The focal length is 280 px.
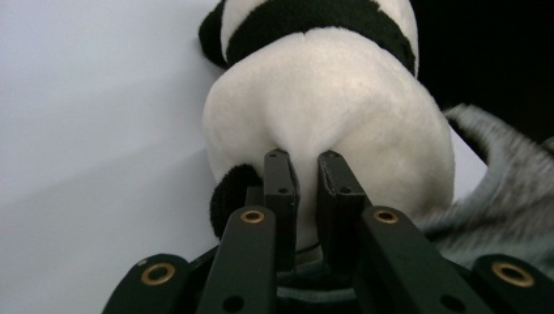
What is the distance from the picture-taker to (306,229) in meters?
0.103

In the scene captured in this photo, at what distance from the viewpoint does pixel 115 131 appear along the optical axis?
177mm

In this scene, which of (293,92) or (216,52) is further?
(216,52)

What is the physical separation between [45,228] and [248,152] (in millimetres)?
110

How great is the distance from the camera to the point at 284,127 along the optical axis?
10.0cm

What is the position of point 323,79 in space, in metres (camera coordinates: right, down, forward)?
(0.020, -0.034, 0.122)

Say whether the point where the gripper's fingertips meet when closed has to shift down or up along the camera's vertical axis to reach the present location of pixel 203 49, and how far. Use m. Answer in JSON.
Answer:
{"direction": "up", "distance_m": 0.104}

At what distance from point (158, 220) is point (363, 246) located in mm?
131

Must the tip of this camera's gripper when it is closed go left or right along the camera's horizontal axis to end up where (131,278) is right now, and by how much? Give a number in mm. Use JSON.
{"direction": "left", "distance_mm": 38}

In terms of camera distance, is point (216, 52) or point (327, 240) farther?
point (216, 52)

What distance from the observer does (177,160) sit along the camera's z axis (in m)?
0.189

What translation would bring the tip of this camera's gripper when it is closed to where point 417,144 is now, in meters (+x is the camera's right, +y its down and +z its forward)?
(0.056, -0.013, 0.019)

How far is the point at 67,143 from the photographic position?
0.160m

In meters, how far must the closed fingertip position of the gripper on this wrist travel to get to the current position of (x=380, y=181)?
0.037

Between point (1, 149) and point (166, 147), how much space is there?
0.080 meters

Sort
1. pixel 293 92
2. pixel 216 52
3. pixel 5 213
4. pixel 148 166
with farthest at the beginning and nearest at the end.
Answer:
pixel 216 52
pixel 148 166
pixel 5 213
pixel 293 92

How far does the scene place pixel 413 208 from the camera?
139 mm

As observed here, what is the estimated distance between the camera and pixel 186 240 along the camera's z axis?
0.165m

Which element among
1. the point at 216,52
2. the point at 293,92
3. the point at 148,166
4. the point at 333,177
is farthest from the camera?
the point at 216,52

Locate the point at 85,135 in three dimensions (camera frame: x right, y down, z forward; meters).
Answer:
(-0.113, -0.013, 0.166)

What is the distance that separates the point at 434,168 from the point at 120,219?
6.52 inches

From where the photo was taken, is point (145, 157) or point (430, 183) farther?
point (145, 157)

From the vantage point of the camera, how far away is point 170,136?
0.194m

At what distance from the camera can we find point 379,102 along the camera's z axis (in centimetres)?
12.4

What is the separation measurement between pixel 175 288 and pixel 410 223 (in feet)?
0.177

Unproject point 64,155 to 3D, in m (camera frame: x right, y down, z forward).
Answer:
(-0.118, -0.001, 0.156)

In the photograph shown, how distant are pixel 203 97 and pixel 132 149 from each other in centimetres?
7.3
